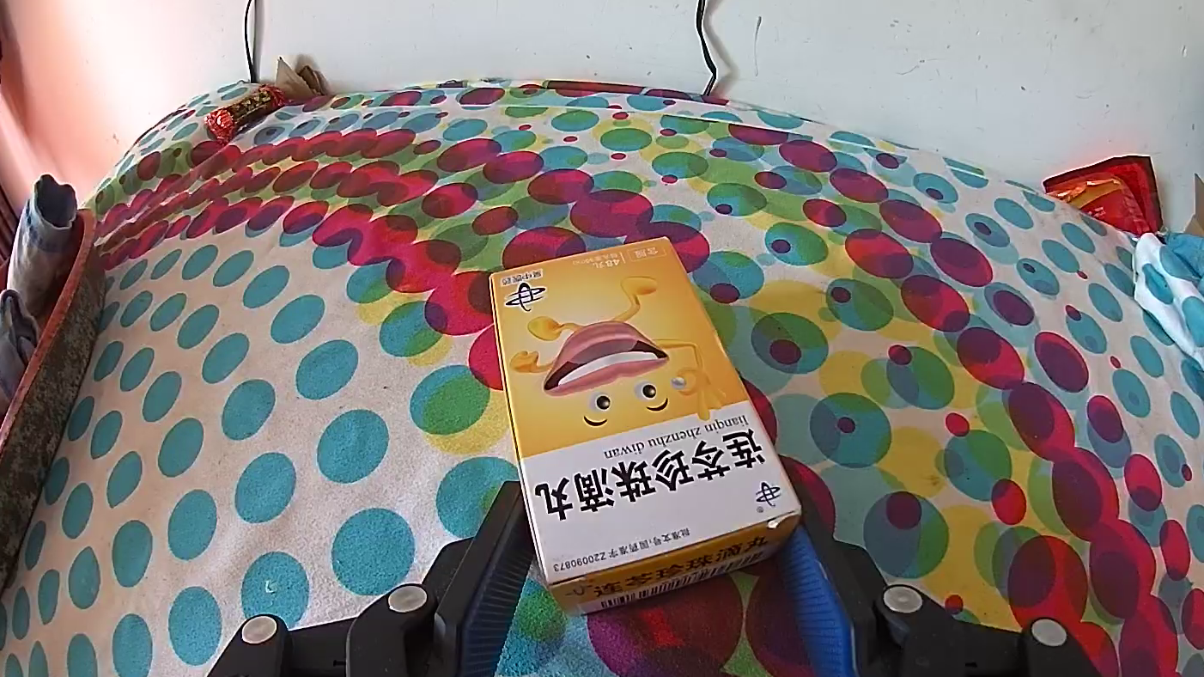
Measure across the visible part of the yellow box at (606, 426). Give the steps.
Physical size ~ 4.9 cm
Endpoints: (516, 448), (746, 393)
Size in the image = sqrt((746 - 516)**2 + (448 - 393)**2) = 236 px
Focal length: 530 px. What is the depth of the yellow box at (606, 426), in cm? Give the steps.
Depth = focal length * physical size / size in the image = 530 * 4.9 / 236 = 11.0 cm
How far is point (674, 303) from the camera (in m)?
0.13
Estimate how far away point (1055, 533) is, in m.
0.12
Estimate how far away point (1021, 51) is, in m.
0.19
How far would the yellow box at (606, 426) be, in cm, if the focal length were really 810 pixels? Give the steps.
Depth = focal length * physical size / size in the image = 810 * 4.9 / 236 = 16.8 cm
